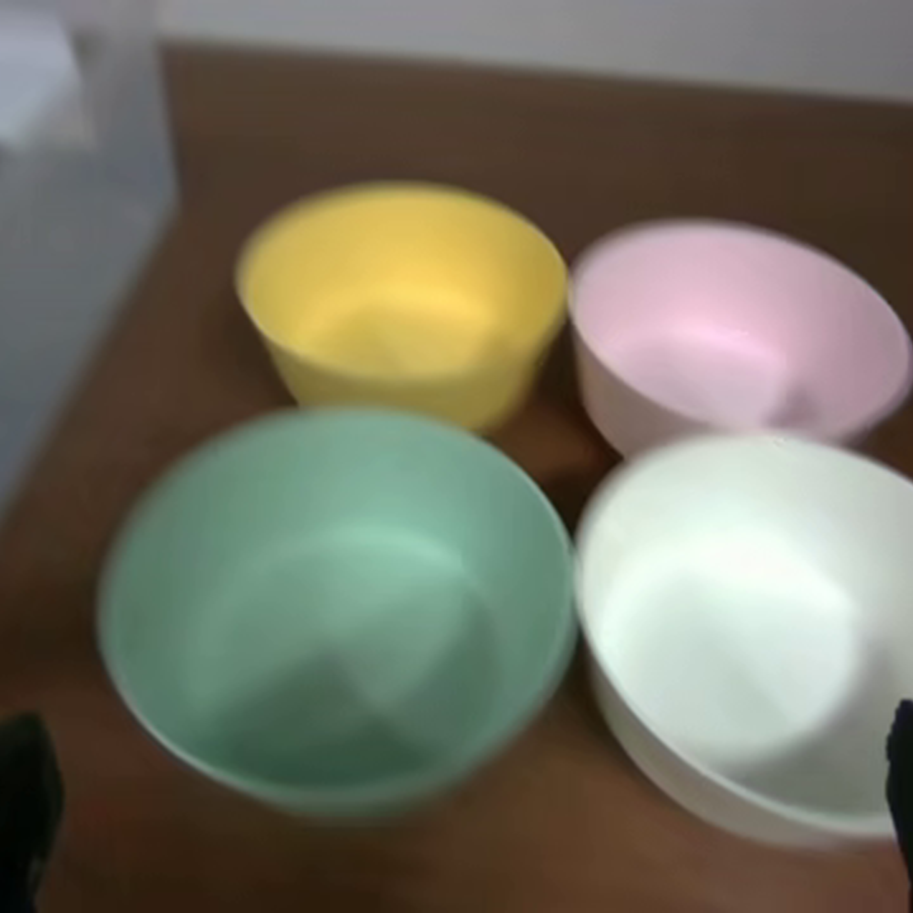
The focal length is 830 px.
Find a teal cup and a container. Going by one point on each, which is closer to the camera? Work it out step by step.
Teal cup: at (341, 592), depth ≈ 26.2 cm
Container: at (401, 280), depth ≈ 36.3 cm
Depths: 26.2 < 36.3
Closer to the camera: teal cup
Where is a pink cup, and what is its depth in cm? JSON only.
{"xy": [741, 338], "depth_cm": 35.5}
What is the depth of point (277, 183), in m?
0.442
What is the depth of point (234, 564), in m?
0.255
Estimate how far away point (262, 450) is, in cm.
24.6
